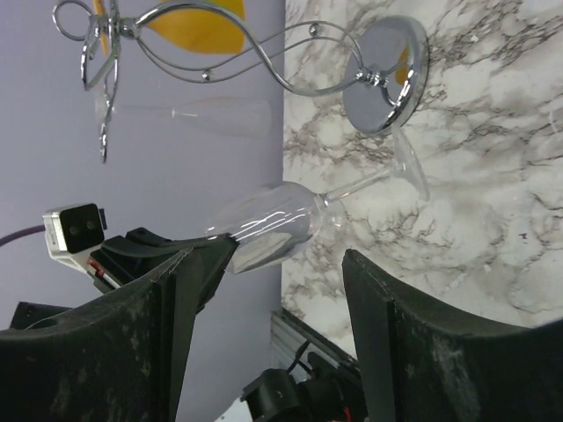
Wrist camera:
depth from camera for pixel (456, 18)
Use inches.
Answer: 14 inches
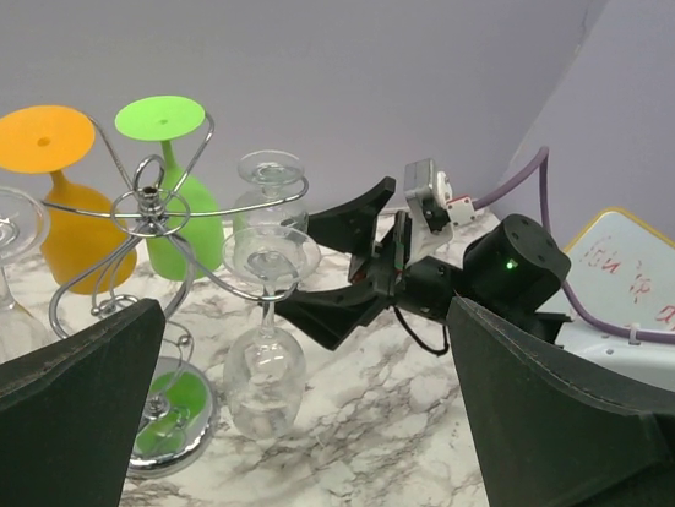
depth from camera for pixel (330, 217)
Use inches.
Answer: 18 inches
